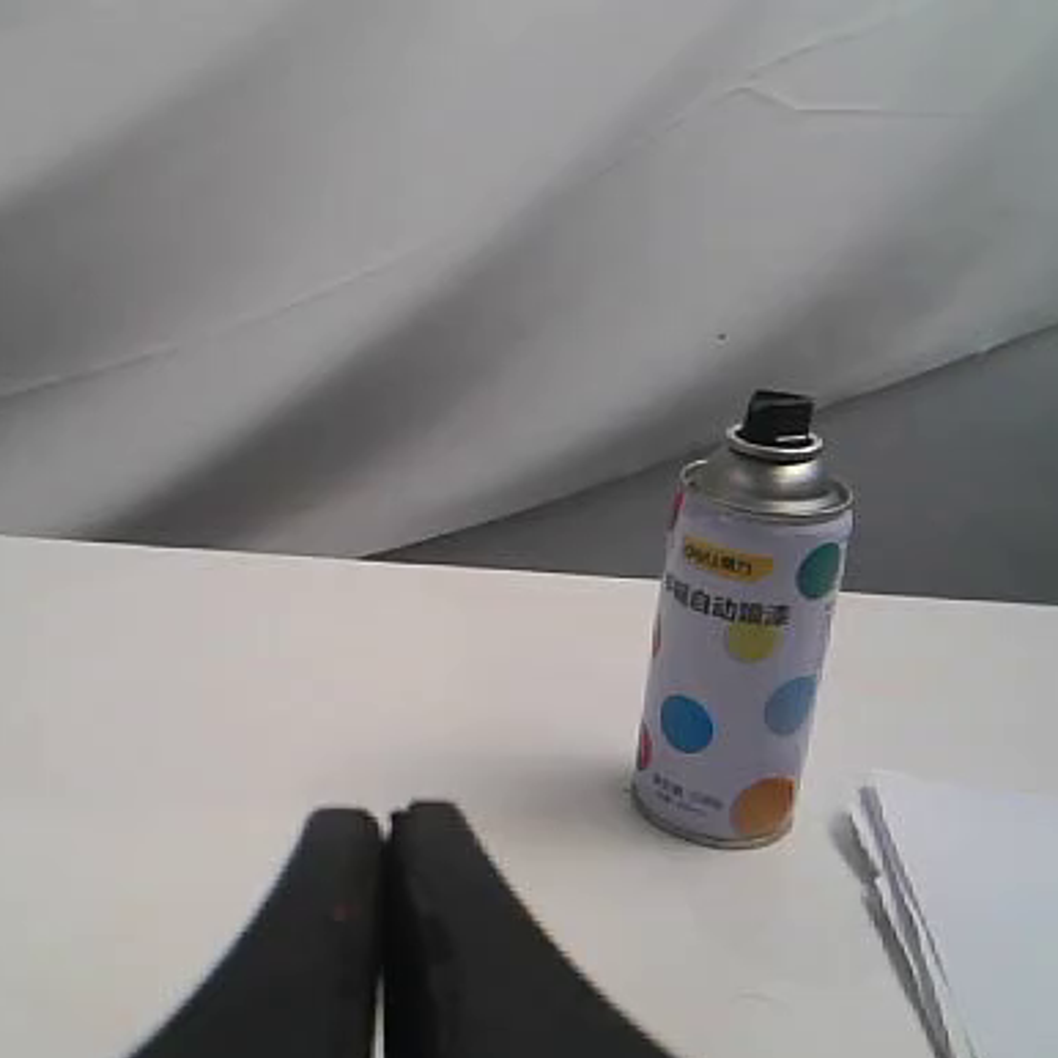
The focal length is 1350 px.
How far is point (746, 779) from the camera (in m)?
0.48
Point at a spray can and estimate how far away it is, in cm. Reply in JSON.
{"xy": [757, 513], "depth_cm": 44.0}
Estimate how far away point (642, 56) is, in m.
0.84
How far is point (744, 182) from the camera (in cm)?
87.1
